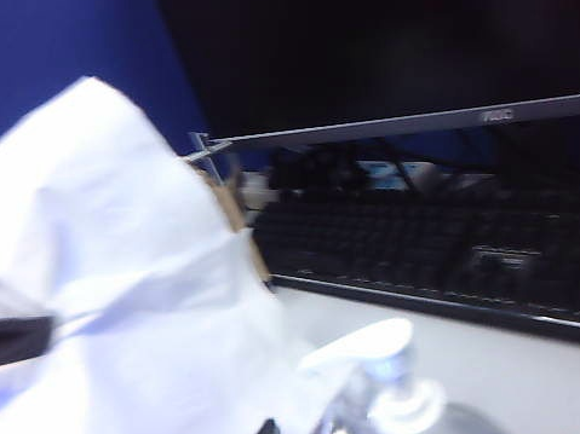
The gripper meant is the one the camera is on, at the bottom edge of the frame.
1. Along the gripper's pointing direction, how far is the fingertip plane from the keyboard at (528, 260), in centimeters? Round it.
28 centimeters
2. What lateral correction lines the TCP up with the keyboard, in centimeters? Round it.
Right 14 centimeters
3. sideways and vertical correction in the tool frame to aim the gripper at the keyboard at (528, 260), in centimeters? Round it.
Right 14 centimeters, then down 17 centimeters
